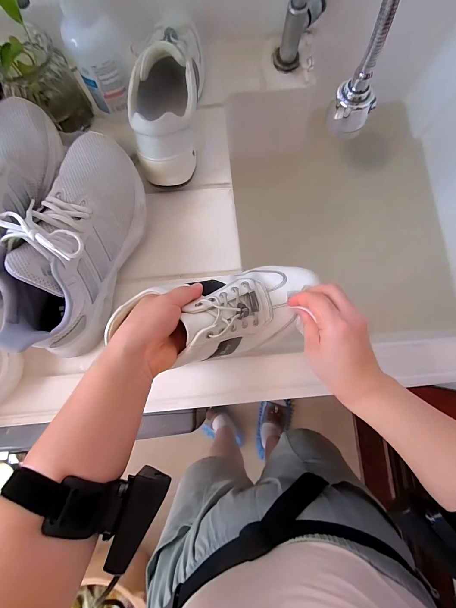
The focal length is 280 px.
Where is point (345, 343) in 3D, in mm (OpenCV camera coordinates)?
(111, 37, 267)

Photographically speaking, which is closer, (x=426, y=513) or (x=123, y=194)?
(x=426, y=513)

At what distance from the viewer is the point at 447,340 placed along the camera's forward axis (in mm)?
441

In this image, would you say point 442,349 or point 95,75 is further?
point 442,349

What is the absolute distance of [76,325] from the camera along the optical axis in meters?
0.323

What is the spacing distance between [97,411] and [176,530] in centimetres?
32.8

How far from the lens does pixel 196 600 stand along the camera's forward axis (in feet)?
0.947

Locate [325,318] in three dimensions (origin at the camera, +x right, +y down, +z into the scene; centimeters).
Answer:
(9.6, 1.5, 28.0)

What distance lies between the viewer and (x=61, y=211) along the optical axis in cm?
31.3

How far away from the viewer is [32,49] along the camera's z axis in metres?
0.364

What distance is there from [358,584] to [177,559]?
0.228 metres

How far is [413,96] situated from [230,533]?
0.847 m

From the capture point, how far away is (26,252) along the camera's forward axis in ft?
0.960

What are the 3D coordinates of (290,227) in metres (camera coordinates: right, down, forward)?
(0.150, -0.183, 0.676)

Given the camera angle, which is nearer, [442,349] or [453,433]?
[453,433]

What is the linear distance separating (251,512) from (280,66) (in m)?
0.664

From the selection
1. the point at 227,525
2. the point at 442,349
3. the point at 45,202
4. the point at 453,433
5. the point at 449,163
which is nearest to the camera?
the point at 453,433

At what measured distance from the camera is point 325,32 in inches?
18.61

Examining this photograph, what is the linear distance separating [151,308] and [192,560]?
0.318 m

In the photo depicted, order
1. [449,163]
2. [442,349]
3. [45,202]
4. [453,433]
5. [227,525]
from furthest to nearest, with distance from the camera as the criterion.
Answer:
1. [449,163]
2. [442,349]
3. [227,525]
4. [45,202]
5. [453,433]

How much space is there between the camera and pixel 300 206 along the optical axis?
0.670 meters

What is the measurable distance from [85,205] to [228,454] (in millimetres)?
940

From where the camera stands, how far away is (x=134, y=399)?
0.839 ft
